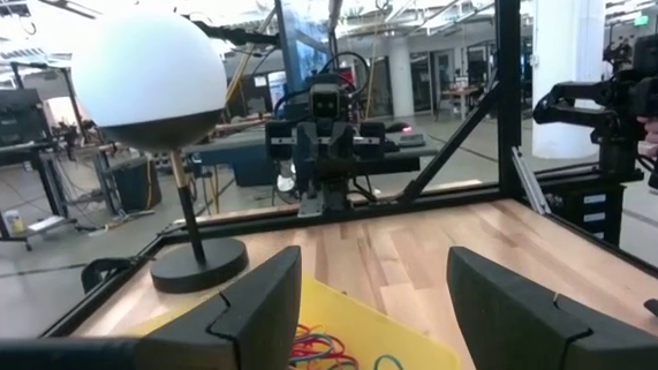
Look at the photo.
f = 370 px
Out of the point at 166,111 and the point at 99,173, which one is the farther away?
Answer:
point at 99,173
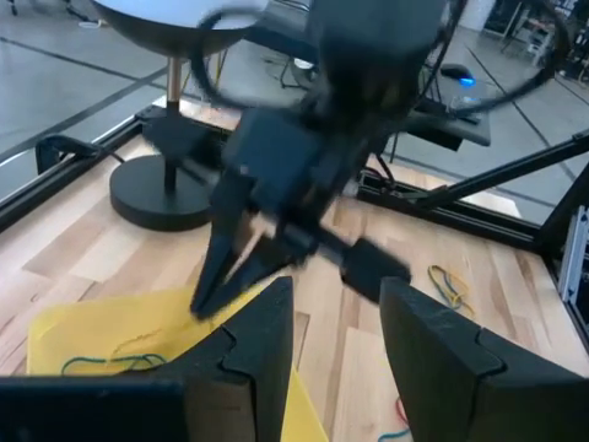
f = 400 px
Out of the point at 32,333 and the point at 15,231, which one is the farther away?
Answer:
point at 15,231
